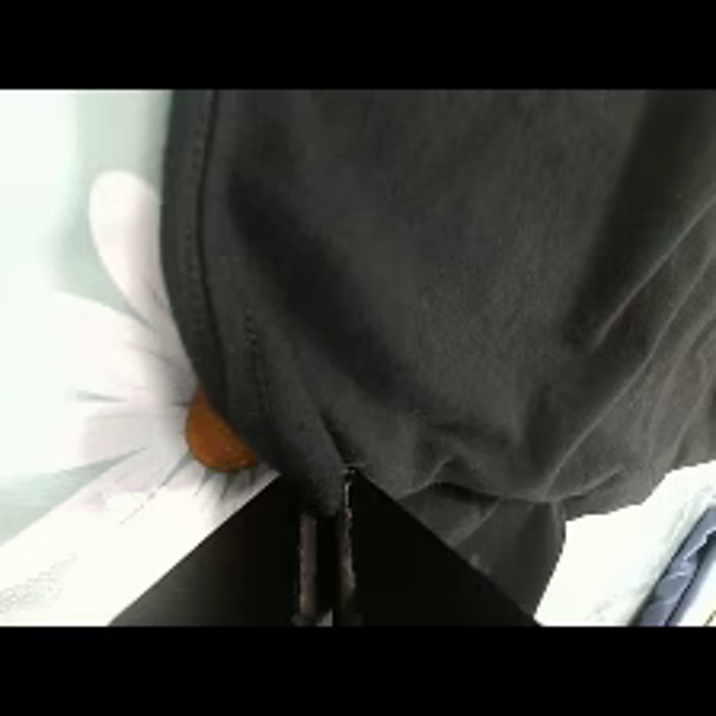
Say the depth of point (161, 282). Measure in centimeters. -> about 12.4 cm
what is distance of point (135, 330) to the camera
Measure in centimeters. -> about 12.5 cm
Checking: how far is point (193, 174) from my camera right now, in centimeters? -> about 11.5 cm
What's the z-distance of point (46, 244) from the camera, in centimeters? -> about 10.7 cm
